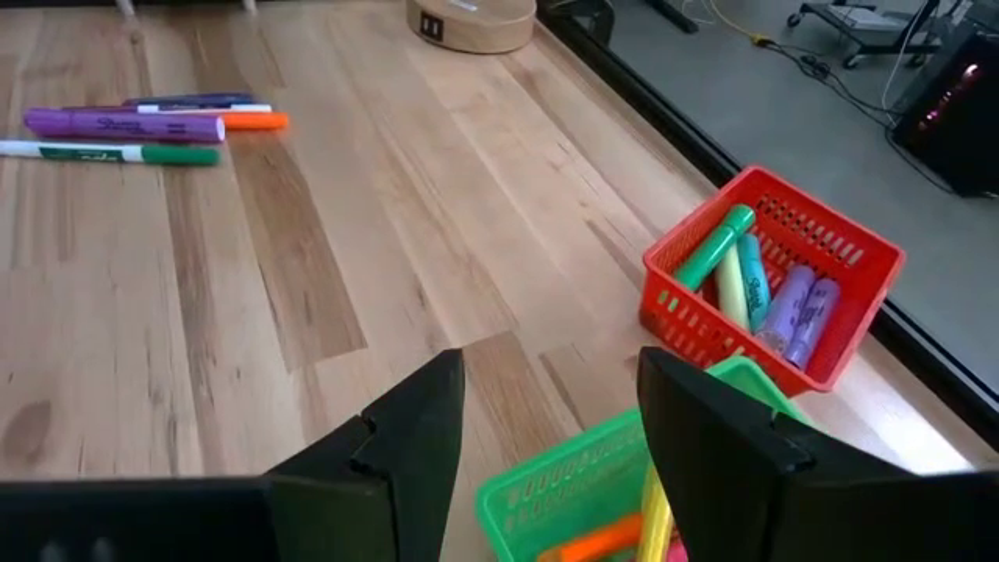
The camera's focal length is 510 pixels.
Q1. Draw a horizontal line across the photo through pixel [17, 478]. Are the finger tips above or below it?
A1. above

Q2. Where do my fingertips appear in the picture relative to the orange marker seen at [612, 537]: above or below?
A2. above

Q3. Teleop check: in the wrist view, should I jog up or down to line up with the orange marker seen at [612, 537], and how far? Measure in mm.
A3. down: 125

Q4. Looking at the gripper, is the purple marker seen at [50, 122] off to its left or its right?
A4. left

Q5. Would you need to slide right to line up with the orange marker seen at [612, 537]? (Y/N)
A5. Y

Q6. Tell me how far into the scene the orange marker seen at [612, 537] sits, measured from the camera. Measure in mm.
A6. 218

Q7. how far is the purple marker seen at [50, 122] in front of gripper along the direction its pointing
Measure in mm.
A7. 262

